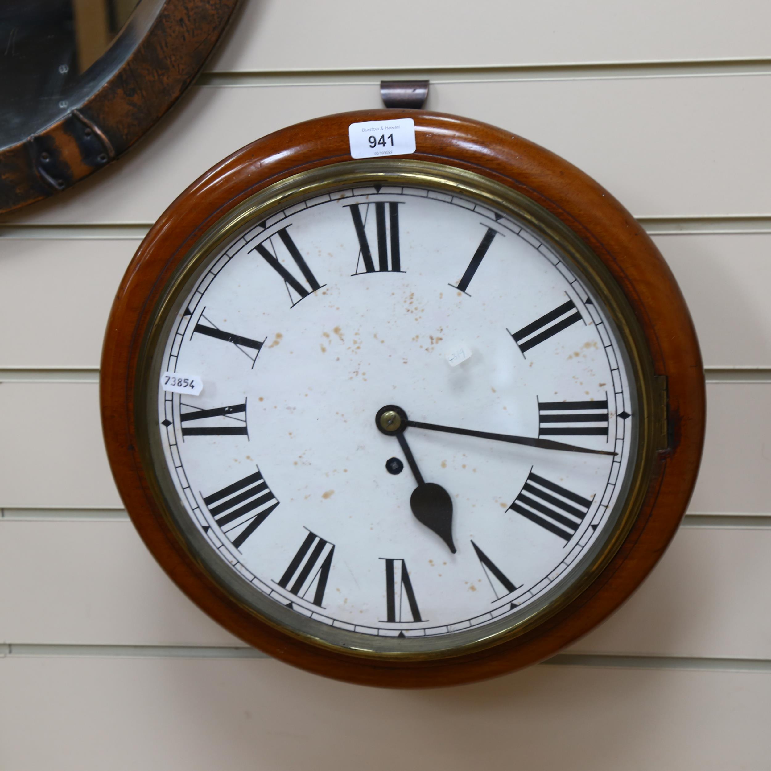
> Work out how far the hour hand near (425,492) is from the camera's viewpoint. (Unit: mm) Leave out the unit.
574
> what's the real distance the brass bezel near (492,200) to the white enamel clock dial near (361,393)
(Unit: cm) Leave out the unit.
14.6
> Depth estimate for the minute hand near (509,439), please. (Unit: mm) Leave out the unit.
570
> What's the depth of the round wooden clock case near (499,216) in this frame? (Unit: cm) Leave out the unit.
55.3
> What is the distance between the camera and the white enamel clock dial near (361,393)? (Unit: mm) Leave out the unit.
577
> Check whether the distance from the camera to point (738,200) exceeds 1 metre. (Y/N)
N
